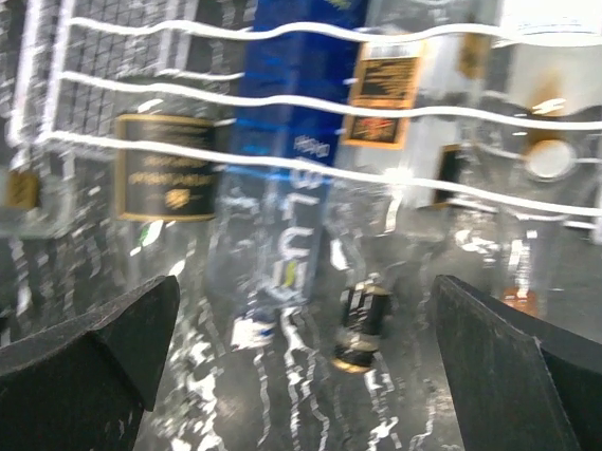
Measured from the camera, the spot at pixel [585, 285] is 30.4 cm away.
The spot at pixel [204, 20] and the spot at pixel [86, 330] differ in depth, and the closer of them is the spot at pixel [86, 330].
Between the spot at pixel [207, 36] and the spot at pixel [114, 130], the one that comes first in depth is the spot at pixel [114, 130].
